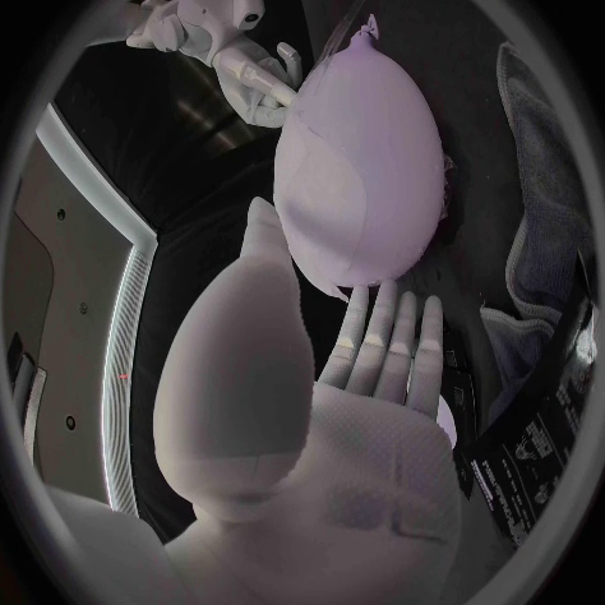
[request] what is distance of point (x=226, y=157) to the camera
A: 11 cm
B: 96 cm
C: 22 cm
D: 46 cm
[reply] B
[request] Quick one: point (x=244, y=164) nearer the lens than point (x=193, y=139)?
A: No
B: Yes
[reply] A
[request] Point (x=203, y=180) vs point (x=438, y=248): is the first one farther from the camera?
A: Yes
B: No
[reply] A
[request] Kindly provide the distance between point (x=244, y=164) and point (x=220, y=202).
A: 9 cm
B: 15 cm
C: 27 cm
[reply] C
[request] What depth would a depth sensor at the camera report for point (x=220, y=202)?
A: 497 cm
B: 226 cm
C: 103 cm
D: 1090 cm
[reply] C
